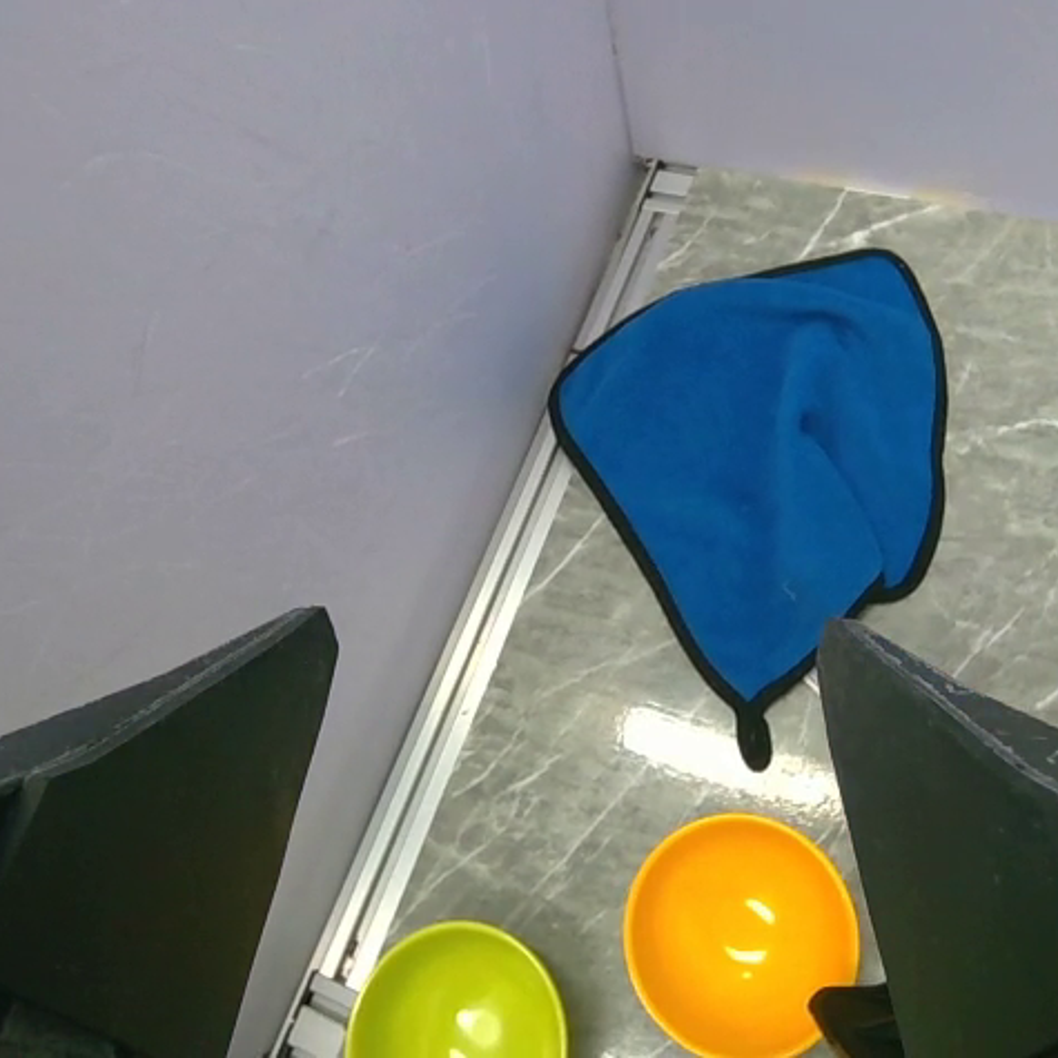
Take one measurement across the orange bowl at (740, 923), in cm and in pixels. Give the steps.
Actual span ≈ 11.2 cm
Opposite edges: (624, 935), (858, 935)
Span in pixels = 858 - 624 = 234 px
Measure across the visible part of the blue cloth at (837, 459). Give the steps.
Actual span ≈ 22.3 cm
Opposite edges: (646, 572), (946, 396)
Span in pixels = √((946 - 646)² + (572 - 396)²) = 348 px
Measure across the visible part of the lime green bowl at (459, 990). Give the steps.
Actual span ≈ 9.8 cm
Opposite edges: (366, 988), (553, 988)
Span in pixels = 553 - 366 = 187 px
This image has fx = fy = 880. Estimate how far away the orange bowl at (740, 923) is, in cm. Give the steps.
Distance = focal length · actual span / span in pixels = 880 · 11.2 / 234 = 42.1 cm
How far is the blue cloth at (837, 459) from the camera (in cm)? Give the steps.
Distance = focal length · actual span / span in pixels = 880 · 22.3 / 348 = 56.4 cm
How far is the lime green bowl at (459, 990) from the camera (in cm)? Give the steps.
Distance = focal length · actual span / span in pixels = 880 · 9.8 / 187 = 46.1 cm
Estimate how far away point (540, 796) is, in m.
0.512
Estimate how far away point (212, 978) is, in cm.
10.6
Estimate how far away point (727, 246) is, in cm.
63.8
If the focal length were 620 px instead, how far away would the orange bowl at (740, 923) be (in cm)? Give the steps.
Distance = focal length · actual span / span in pixels = 620 · 11.2 / 234 = 29.7 cm
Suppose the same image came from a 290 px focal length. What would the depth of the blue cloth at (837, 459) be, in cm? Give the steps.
Distance = focal length · actual span / span in pixels = 290 · 22.3 / 348 = 18.6 cm
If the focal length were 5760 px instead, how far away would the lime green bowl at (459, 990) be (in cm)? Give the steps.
Distance = focal length · actual span / span in pixels = 5760 · 9.8 / 187 = 301.9 cm
